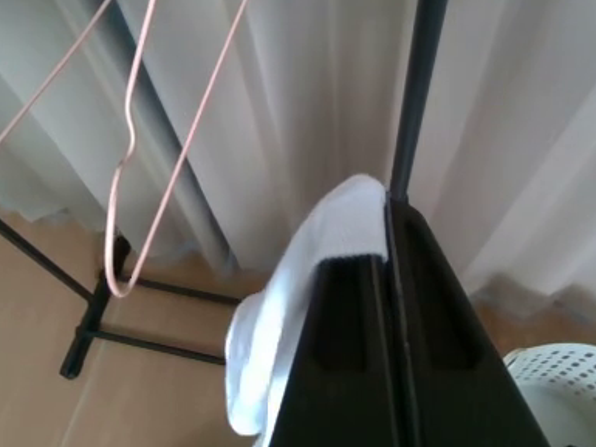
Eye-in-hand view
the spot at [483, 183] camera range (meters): 0.853
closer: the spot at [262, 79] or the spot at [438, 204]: spot at [262, 79]
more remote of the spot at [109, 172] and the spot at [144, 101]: spot at [109, 172]
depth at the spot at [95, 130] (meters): 1.005
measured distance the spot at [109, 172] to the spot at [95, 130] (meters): 0.128
